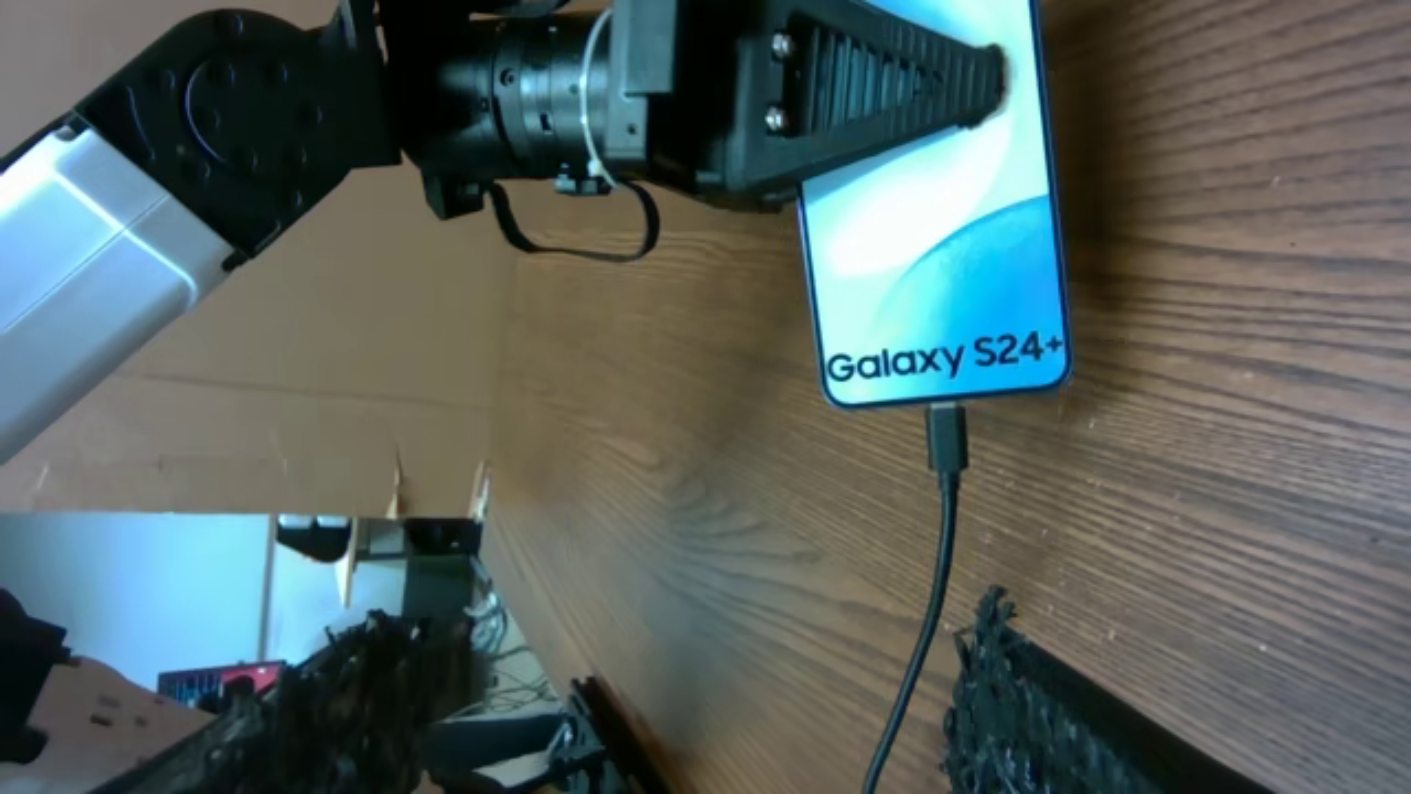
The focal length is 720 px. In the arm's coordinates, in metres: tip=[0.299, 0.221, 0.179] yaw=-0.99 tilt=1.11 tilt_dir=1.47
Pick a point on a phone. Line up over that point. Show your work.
Phone: at (933, 230)
Where the gripper would land: (1287, 589)
Offset right in the image ≈ -0.047 m
Offset up in the image ≈ 0.103 m
Image right, in the arm's axes = (cos(yaw), sin(yaw)) = (cos(-0.99), sin(-0.99)) = (0.549, -0.836)
Image up, in the arm's axes = (-sin(yaw), cos(yaw)) = (0.836, 0.549)
Move = offset right × image right + offset up × image up = -0.047 × (0.549, -0.836) + 0.103 × (0.836, 0.549) = (0.060, 0.096) m
New position = tip + move = (0.299, 0.221) + (0.060, 0.096) = (0.359, 0.317) m
Length of the move = √(0.060² + 0.096²) = 0.113 m
Already lined up (within 0.02 m)? 0.113 ≥ 0.02, so no
